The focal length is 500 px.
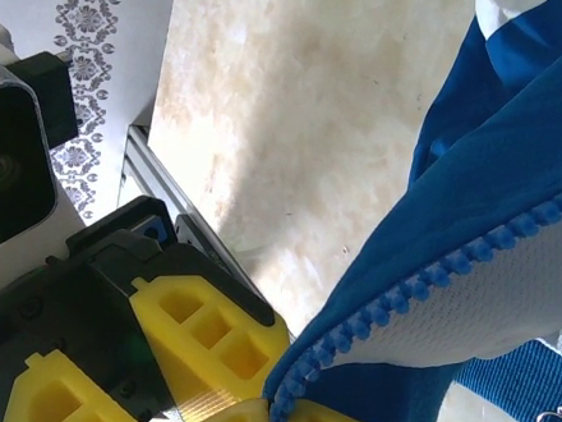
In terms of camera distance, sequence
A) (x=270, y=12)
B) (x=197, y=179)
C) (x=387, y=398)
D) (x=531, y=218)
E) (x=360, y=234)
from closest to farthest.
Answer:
(x=531, y=218), (x=387, y=398), (x=360, y=234), (x=270, y=12), (x=197, y=179)

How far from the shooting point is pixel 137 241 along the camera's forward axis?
6.07 inches

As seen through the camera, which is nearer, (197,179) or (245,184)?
(245,184)

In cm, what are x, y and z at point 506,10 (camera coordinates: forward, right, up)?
(21.7, 9.5, 8.4)

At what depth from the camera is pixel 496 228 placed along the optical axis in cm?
8.1

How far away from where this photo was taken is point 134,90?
0.669 metres

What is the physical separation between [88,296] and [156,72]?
575 millimetres

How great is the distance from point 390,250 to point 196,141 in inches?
17.53

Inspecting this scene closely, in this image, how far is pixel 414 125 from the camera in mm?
283

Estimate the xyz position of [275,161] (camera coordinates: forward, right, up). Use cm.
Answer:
(39.8, -0.5, 3.8)

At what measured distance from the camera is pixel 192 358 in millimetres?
120

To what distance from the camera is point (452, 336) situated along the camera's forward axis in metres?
0.118

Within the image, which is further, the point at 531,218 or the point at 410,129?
the point at 410,129

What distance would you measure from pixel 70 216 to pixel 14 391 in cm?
6.0

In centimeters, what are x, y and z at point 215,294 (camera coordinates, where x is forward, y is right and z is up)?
(13.7, -1.8, -2.3)

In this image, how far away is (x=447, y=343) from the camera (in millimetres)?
118

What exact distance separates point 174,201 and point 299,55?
256 mm

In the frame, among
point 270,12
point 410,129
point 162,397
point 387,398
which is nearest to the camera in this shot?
point 387,398

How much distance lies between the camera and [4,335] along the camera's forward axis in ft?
0.418

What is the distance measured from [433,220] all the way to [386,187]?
21.5 cm

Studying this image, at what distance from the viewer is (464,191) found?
0.092 m

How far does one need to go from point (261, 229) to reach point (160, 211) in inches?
9.37

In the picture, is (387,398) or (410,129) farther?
(410,129)
